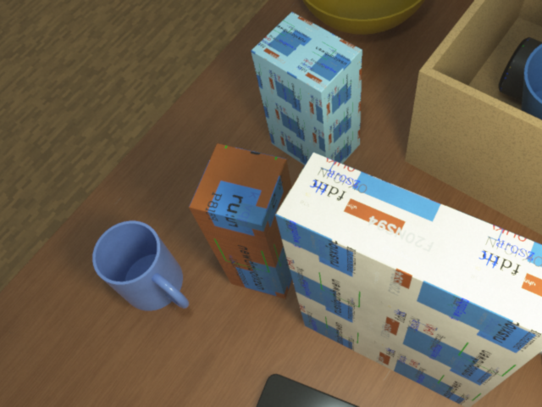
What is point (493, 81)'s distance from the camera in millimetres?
743

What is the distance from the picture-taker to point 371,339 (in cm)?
52.9

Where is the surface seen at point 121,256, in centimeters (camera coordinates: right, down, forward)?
(-17.0, 6.0, 65.5)

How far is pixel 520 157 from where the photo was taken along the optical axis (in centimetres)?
56.0

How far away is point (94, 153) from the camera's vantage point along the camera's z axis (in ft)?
6.419

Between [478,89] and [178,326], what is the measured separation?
0.489 meters

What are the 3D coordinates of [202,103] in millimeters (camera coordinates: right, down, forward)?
(-94, -139, 790)

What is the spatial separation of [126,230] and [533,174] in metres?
0.433

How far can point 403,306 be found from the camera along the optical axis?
406 millimetres

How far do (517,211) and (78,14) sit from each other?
2092 mm

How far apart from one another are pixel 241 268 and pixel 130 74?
1.675m

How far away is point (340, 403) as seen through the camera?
0.576 metres

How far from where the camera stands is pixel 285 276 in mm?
615

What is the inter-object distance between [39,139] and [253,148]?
149.8 centimetres

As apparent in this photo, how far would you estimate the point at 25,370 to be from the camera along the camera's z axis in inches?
25.36

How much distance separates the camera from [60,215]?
185.6cm

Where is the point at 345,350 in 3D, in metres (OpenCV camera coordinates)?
(0.081, 0.159, 0.608)
